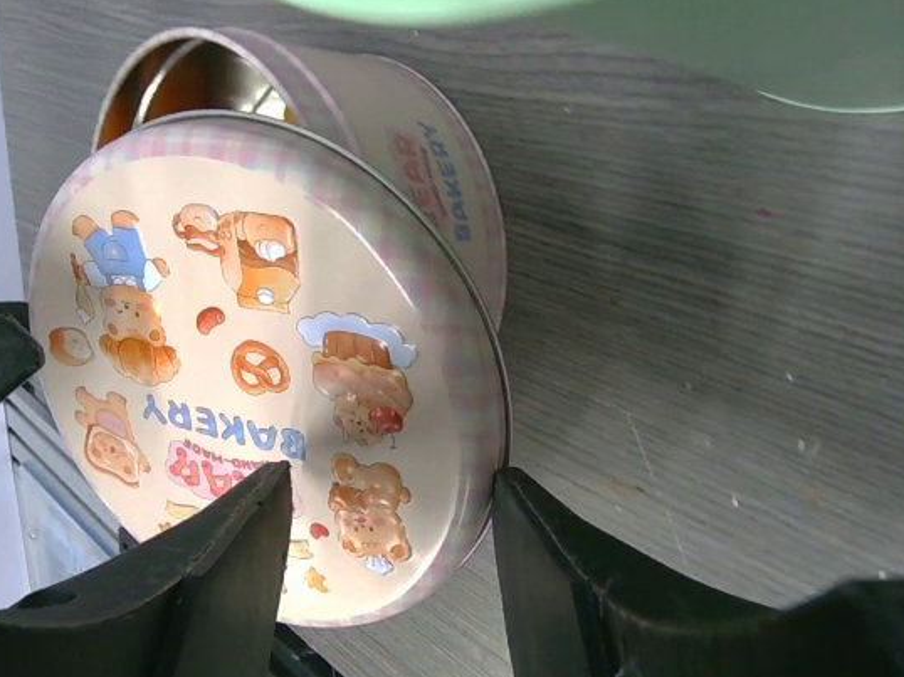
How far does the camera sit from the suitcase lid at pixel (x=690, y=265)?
No suitcase lid visible.
